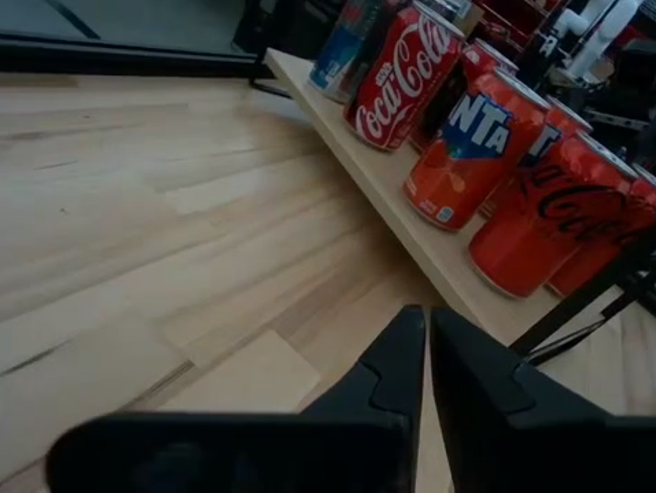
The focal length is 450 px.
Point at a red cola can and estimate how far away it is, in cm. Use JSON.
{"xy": [552, 217], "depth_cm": 30.6}
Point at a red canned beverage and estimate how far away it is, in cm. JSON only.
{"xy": [493, 124], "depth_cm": 31.4}
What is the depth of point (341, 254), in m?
0.346
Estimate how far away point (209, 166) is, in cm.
33.7
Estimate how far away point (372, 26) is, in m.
0.421
